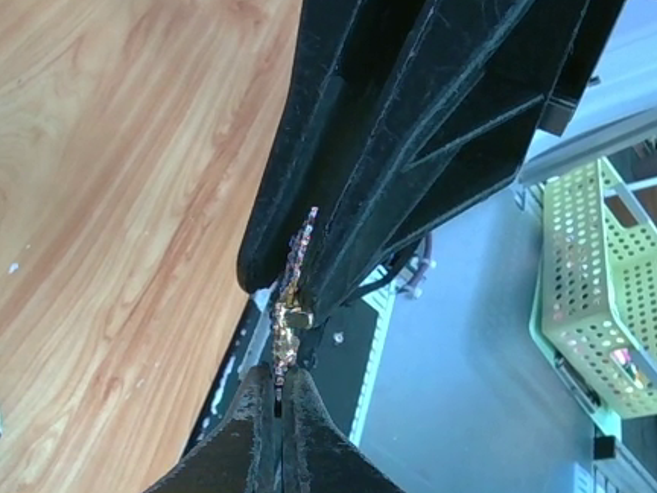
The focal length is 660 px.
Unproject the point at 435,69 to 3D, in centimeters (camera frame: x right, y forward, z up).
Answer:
(2.0, 13.0, 3.4)

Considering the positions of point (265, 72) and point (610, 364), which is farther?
point (610, 364)

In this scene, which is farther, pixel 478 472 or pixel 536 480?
pixel 536 480

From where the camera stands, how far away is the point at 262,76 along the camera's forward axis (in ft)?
1.80

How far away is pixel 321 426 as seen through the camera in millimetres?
103

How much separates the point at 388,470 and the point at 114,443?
23.7cm

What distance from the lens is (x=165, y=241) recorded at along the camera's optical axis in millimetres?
417

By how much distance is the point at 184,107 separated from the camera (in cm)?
47.0

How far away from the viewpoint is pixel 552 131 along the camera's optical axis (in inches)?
7.09

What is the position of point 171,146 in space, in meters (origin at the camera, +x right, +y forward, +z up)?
(-0.108, 0.447, 0.067)

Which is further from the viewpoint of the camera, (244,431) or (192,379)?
(192,379)

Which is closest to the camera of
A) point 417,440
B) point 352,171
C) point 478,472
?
point 352,171

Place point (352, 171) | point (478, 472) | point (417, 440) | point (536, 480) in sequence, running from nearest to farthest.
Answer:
point (352, 171) < point (417, 440) < point (478, 472) < point (536, 480)

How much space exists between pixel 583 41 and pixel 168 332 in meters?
0.29

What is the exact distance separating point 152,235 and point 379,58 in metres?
0.29

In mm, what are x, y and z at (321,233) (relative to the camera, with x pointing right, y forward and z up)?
(-2, 135, 2)

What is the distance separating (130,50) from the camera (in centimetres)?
44.9

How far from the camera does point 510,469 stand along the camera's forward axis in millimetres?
635

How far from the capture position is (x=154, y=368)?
378 millimetres

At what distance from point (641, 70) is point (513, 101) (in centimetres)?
34.5

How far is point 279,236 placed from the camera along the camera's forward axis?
0.14m

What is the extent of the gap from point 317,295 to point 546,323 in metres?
0.69

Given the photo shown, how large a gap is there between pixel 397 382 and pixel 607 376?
1.155ft
